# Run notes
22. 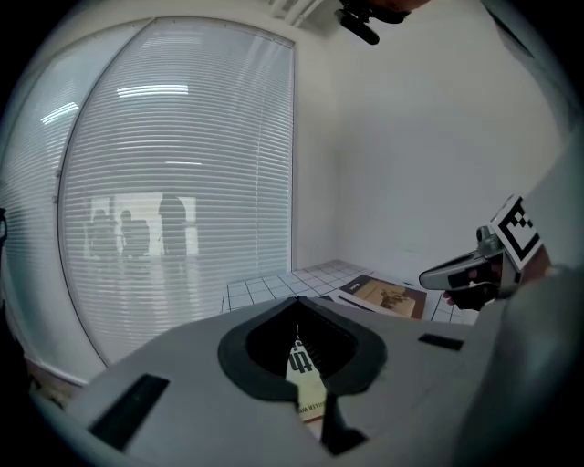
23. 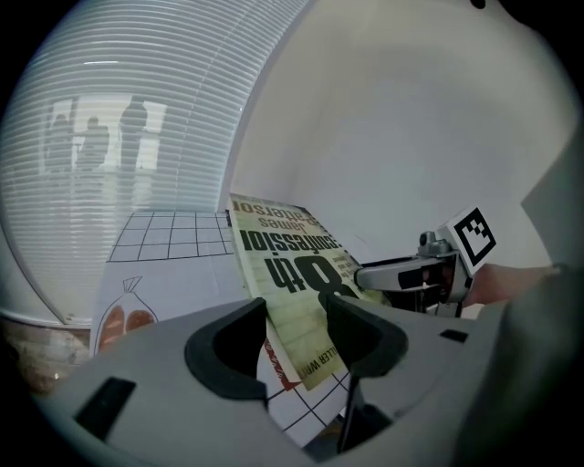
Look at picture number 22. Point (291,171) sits 0.589 m from the camera.
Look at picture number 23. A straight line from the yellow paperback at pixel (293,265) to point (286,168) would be 0.503 m long.
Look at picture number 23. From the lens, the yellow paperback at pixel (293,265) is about 0.130 m away.
